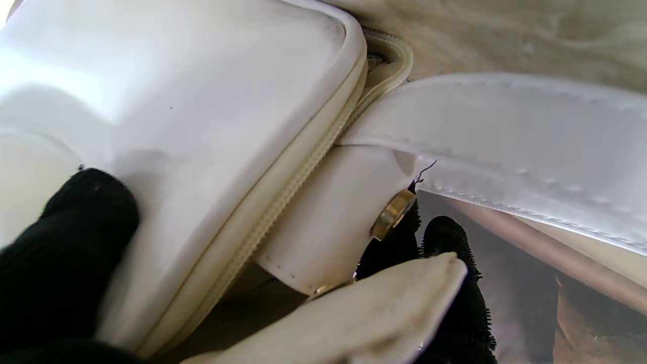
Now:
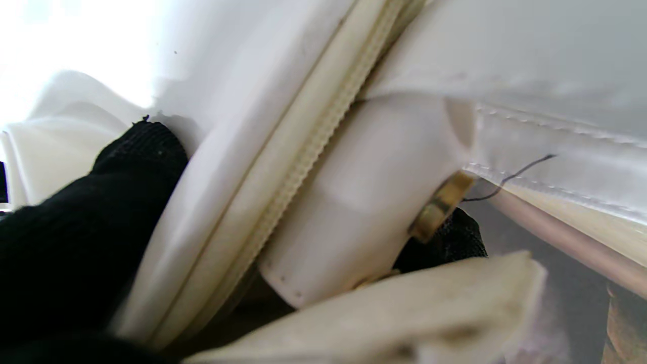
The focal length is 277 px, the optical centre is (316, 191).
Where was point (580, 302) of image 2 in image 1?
[532, 292]
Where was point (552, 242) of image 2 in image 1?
[505, 237]
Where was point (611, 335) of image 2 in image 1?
[561, 323]
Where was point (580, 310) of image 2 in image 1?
[532, 300]
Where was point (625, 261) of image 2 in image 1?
[571, 252]
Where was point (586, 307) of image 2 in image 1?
[537, 297]
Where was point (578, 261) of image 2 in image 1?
[528, 254]
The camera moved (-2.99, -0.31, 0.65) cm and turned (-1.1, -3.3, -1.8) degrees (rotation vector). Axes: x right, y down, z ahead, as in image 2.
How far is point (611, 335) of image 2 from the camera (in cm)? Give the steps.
Match in image 1: (561, 323)
Lens distortion: too large to triangulate
Estimated depth ≈ 32.8 cm
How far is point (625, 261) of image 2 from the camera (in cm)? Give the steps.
Match in image 1: (571, 252)
Lens distortion: too large to triangulate
Estimated depth ≈ 33.3 cm
